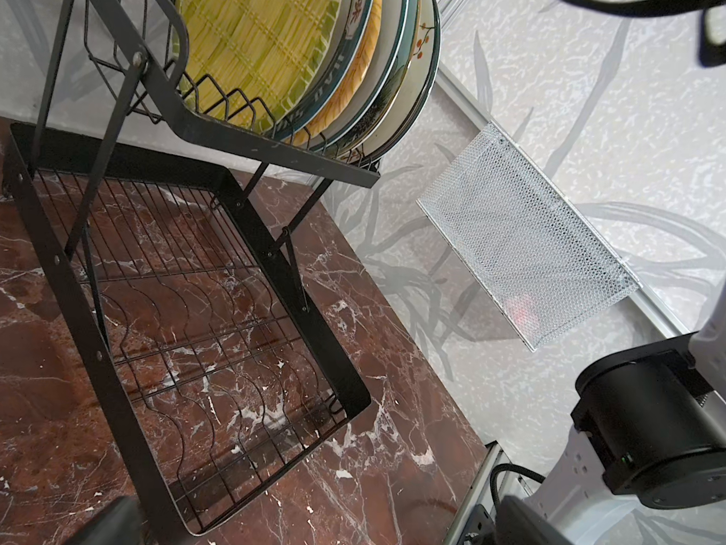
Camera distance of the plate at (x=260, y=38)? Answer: 11.6 inches.
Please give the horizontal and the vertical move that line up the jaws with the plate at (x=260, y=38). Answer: Left 1.8 inches, up 5.6 inches.
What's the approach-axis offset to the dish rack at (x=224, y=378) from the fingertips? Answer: 11.4 inches.
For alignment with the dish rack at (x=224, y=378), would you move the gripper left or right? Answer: Left.
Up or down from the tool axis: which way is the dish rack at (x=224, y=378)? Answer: Down.
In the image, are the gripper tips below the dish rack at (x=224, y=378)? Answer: Yes.
